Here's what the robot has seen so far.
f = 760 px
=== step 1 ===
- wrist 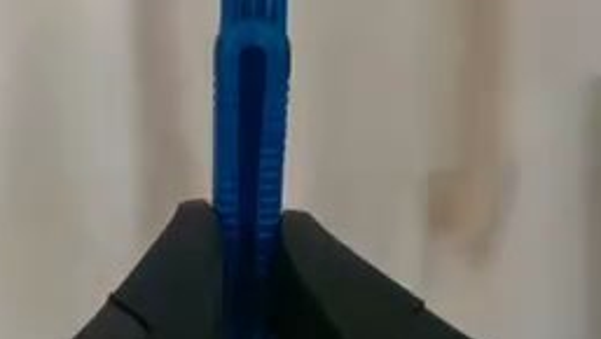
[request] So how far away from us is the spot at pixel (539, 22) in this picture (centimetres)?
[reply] Somewhere near 24.7 cm.
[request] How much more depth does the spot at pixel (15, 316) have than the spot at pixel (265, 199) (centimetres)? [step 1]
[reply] Something like 6.7 cm.
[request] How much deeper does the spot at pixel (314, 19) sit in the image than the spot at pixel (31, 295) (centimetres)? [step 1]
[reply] Estimated 3.4 cm.
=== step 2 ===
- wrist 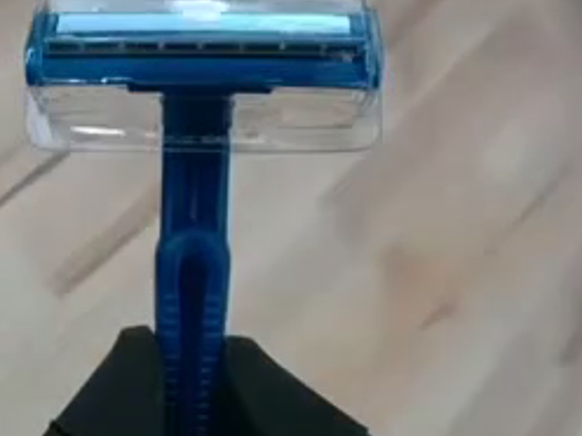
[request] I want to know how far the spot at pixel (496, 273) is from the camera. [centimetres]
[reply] 44.6 cm.
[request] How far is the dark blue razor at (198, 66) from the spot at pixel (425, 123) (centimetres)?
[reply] approx 35.4 cm
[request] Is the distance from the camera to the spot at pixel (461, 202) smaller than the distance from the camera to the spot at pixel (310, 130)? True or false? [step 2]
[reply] False
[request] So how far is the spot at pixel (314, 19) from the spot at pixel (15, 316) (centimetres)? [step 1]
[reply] roughly 10.4 cm
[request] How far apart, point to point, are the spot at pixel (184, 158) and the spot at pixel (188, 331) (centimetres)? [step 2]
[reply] 2.2 cm
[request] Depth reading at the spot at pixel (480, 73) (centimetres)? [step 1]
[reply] The camera is 23.6 cm from the spot at pixel (480, 73).
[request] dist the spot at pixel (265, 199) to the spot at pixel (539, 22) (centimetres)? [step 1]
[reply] roughly 17.9 cm
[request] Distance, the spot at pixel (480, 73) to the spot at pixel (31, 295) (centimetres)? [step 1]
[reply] approx 14.5 cm
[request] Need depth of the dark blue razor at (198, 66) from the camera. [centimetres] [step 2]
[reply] Depth: 8.7 cm.
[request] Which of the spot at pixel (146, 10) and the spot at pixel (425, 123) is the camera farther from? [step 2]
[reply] the spot at pixel (425, 123)
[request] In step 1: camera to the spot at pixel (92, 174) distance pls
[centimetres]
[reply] Depth: 16.7 cm.
